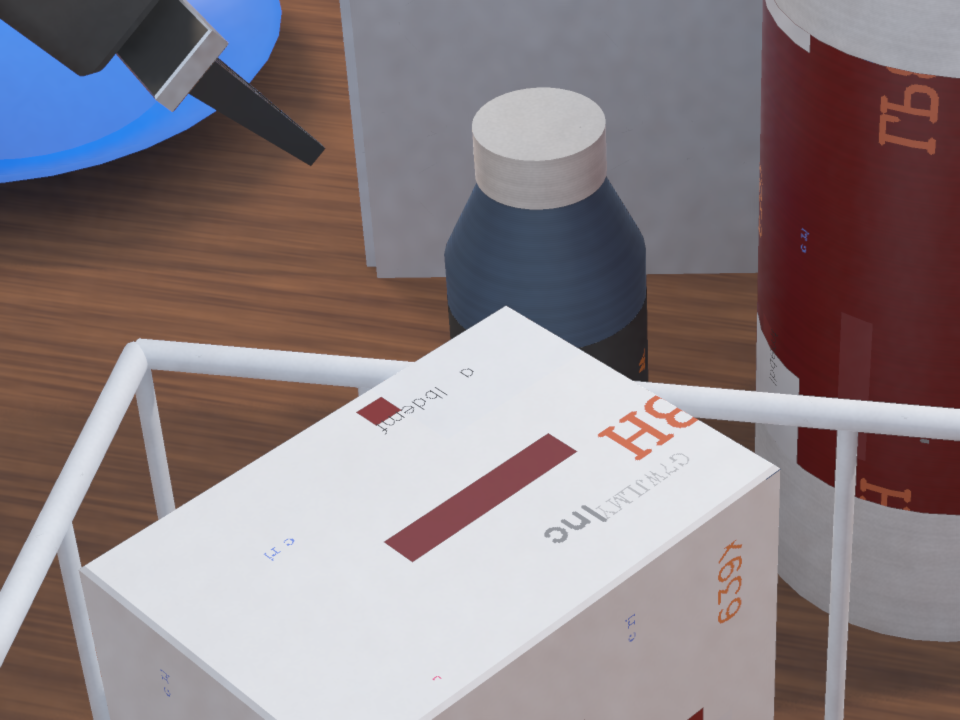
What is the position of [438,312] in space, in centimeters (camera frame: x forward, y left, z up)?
(69.5, 1.2, 1.3)

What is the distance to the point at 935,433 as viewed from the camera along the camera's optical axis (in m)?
0.458

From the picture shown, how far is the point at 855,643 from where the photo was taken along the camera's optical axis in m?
0.585

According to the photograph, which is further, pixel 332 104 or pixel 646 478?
pixel 332 104

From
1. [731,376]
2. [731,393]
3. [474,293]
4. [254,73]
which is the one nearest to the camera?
[731,393]

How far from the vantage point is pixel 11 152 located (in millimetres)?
764

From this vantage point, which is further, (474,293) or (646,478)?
(474,293)

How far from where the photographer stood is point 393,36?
0.659 m

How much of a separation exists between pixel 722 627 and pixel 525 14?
276 mm

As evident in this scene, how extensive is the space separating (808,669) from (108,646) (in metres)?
0.226

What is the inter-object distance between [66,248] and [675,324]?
182mm

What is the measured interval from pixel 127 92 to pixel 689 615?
428 millimetres

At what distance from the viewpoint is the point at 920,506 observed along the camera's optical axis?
1.834 ft

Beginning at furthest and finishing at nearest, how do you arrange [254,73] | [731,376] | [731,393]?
[254,73], [731,376], [731,393]

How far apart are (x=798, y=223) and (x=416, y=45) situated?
0.161 m

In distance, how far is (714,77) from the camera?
66.2 cm

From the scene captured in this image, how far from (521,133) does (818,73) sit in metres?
0.076

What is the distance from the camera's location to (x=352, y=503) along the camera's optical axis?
40.3 cm

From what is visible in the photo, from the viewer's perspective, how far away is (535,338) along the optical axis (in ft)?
1.425

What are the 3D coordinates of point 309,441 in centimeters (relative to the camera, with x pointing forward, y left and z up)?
(41.6, 2.9, -1.4)

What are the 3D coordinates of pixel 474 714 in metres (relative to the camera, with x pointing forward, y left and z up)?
(0.373, 0.001, -0.053)

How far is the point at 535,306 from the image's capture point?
560mm

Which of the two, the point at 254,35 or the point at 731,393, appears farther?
the point at 254,35
